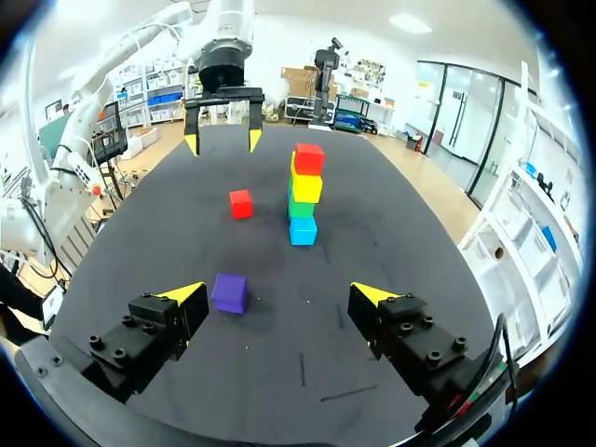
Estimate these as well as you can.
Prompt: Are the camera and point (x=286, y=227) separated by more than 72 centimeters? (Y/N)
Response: N

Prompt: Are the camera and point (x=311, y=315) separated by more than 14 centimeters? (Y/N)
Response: Y

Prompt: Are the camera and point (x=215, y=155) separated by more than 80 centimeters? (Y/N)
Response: N

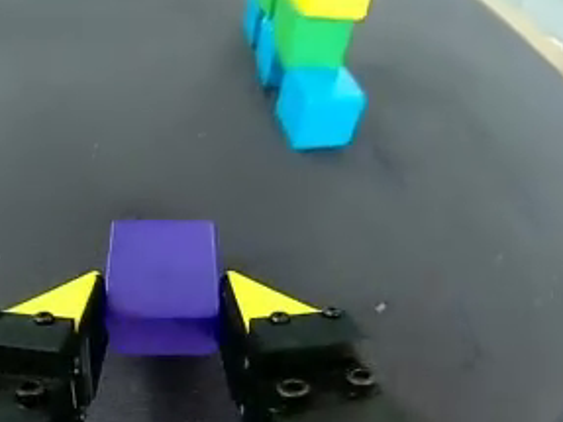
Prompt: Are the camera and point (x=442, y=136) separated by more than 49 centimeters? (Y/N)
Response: N

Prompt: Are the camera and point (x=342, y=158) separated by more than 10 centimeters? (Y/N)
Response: Y

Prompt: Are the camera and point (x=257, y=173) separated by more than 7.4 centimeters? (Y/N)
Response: Y

